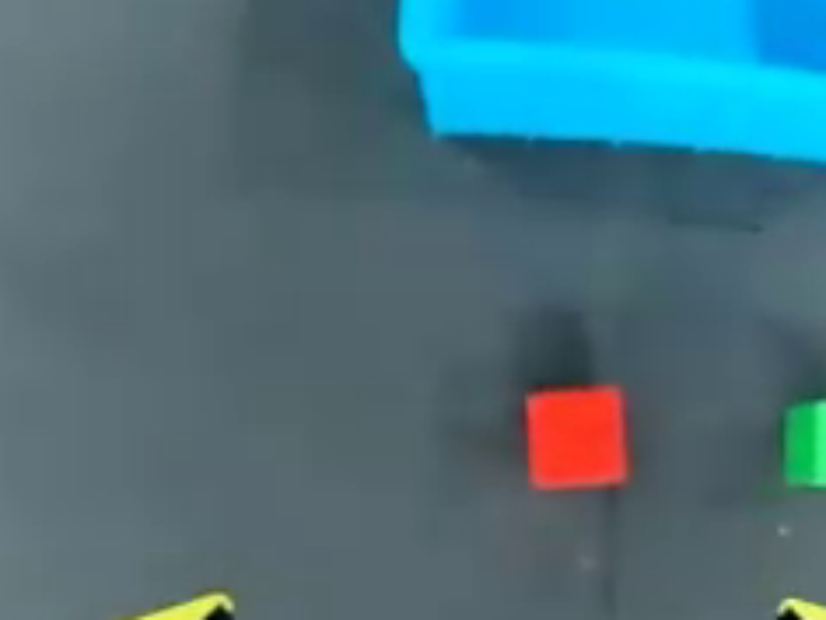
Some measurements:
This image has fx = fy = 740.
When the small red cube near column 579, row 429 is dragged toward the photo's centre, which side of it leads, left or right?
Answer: left
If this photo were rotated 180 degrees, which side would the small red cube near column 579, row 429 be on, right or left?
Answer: left
